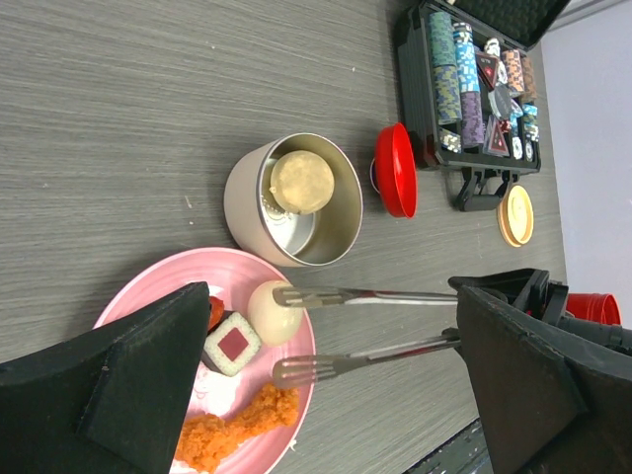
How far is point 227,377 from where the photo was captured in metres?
0.366

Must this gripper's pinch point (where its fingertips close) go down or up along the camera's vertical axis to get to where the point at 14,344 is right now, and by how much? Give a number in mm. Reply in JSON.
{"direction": "down", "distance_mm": 49}

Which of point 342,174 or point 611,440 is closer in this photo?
point 611,440

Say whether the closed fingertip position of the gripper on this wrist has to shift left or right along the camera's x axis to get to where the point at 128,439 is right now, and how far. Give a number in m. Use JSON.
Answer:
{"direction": "left", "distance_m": 0.047}

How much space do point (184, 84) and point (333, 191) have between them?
15.9 centimetres

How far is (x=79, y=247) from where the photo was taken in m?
0.306

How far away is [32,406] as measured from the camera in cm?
6.6

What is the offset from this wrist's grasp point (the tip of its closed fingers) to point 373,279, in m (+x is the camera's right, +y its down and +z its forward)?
(0.063, 0.032, 0.353)

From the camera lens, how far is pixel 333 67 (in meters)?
0.486

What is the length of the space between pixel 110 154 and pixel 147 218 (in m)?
0.054

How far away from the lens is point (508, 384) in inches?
4.01

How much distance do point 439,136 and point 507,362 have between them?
0.468 metres

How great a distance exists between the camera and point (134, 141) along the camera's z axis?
337mm

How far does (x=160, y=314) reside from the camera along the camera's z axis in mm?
112

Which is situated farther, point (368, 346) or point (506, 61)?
point (506, 61)

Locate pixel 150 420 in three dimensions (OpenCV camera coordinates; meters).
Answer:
(-0.040, 0.045, 0.105)

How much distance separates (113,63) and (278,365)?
0.928 ft

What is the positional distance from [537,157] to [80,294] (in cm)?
72.8

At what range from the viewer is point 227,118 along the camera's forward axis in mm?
392

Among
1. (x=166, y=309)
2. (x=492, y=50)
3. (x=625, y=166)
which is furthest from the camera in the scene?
(x=625, y=166)

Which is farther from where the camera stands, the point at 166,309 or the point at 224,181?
the point at 224,181

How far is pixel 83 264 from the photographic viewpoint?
1.008 ft

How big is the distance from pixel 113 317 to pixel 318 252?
0.621 ft

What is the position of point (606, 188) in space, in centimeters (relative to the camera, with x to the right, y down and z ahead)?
(61.8, -10.4, 86.7)

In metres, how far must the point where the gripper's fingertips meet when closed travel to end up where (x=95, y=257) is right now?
0.231

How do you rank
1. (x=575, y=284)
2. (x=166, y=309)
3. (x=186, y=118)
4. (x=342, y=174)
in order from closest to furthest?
(x=166, y=309) < (x=186, y=118) < (x=342, y=174) < (x=575, y=284)

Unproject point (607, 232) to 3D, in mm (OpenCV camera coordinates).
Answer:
(625, -10, 874)
